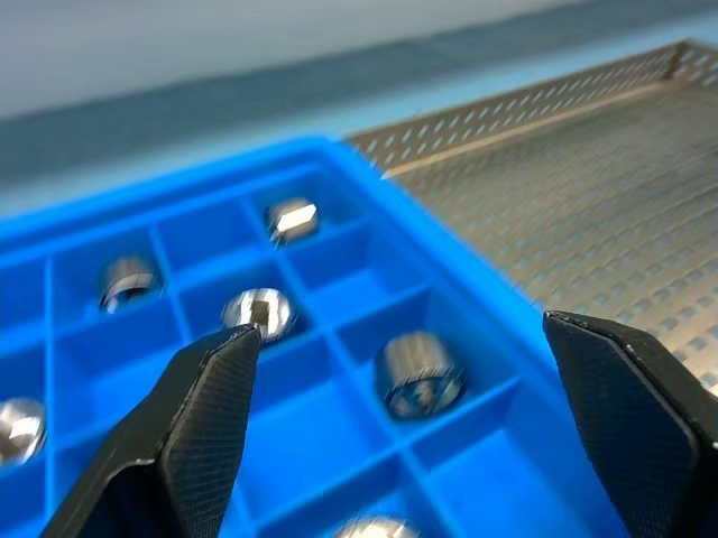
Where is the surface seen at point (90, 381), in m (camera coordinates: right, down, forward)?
(-0.126, 0.050, 0.203)

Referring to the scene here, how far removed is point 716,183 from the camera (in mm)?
330

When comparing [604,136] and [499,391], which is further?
[604,136]

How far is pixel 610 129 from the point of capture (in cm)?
39.4

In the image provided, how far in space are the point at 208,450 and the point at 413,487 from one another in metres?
0.095

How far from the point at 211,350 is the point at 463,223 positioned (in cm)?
24.0

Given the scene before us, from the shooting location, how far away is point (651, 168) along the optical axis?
0.346 m

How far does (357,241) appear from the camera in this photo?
0.247m

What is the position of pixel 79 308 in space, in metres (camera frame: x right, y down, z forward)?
(-0.149, 0.018, 0.232)

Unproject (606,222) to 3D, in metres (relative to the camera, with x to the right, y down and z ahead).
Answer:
(0.167, -0.036, 0.297)

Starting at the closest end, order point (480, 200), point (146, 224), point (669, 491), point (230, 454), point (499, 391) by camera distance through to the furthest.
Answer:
1. point (669, 491)
2. point (230, 454)
3. point (499, 391)
4. point (146, 224)
5. point (480, 200)

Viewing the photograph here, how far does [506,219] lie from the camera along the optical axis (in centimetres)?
30.1

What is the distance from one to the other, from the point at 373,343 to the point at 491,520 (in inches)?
3.36

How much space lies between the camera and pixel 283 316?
209 mm

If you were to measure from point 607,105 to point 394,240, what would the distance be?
0.337 metres

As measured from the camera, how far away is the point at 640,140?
37.9 cm

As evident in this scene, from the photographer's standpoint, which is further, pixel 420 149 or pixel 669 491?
pixel 420 149

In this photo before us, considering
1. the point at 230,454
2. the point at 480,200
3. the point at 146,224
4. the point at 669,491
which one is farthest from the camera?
the point at 480,200

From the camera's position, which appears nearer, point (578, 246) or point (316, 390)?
point (316, 390)

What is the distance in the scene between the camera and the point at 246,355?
96mm

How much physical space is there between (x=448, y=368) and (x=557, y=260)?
13.6cm

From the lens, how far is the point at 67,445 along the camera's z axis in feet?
0.504

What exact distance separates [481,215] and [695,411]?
25.1 cm
